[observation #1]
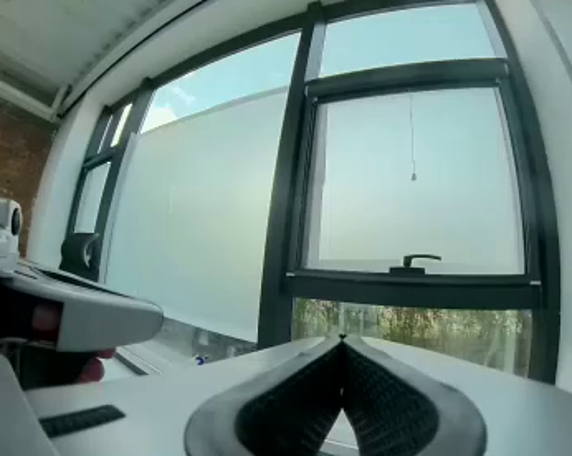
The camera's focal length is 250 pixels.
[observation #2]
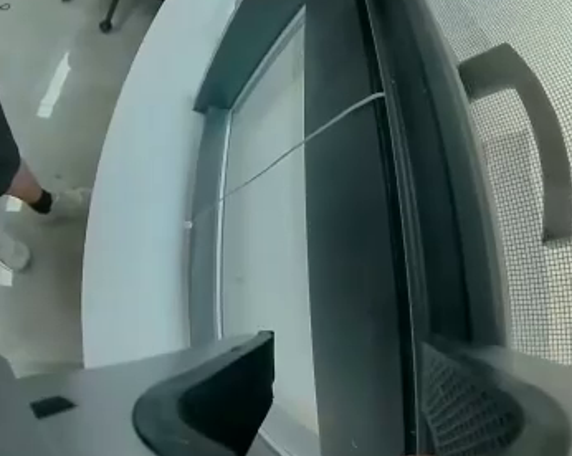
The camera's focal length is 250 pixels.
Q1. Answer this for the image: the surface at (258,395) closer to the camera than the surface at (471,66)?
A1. yes

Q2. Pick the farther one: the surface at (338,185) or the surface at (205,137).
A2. The surface at (205,137) is deeper.

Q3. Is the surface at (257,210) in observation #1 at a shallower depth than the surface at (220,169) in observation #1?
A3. yes

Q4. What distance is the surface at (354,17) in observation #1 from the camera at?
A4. Its depth is about 1.100 m.

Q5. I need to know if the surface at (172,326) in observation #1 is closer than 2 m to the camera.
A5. yes

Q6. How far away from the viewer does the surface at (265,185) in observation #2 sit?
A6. Approximately 0.557 m.

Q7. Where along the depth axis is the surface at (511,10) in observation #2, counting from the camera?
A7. Looks like 0.095 m.

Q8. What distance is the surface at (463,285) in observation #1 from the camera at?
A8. About 0.609 m from the camera.

